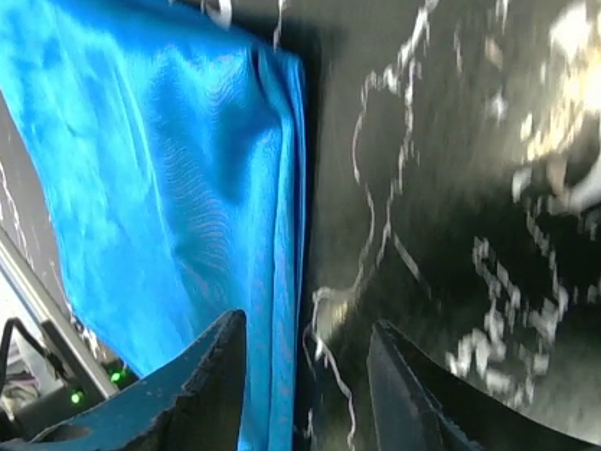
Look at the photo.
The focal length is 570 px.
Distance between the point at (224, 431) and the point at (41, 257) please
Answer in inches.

17.2 in

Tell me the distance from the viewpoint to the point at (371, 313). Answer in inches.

6.6 in

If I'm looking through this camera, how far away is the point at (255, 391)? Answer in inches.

8.8 in

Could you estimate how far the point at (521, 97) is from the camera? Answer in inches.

4.3 in

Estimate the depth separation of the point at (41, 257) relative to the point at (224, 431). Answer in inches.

15.0 in

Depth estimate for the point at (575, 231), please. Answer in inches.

4.4 in

